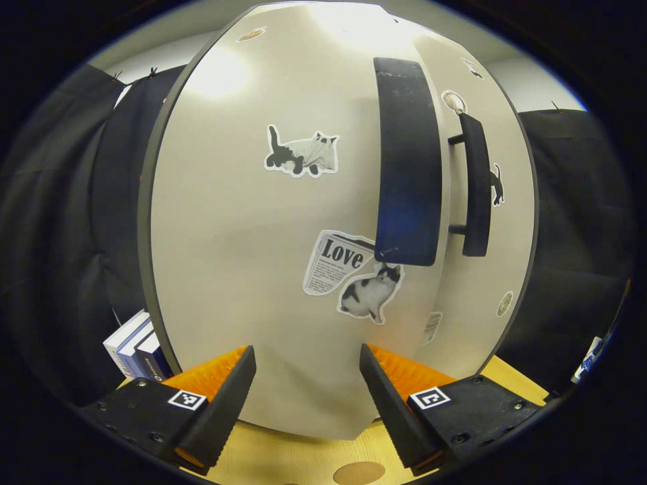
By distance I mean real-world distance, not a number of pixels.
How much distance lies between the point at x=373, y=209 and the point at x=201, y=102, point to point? 18.0 cm
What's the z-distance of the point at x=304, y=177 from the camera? 14.0 cm
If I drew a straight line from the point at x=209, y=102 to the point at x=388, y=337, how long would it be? 27.3 cm
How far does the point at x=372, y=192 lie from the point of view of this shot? 14.1 cm
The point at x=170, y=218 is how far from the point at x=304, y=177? 11.5 cm
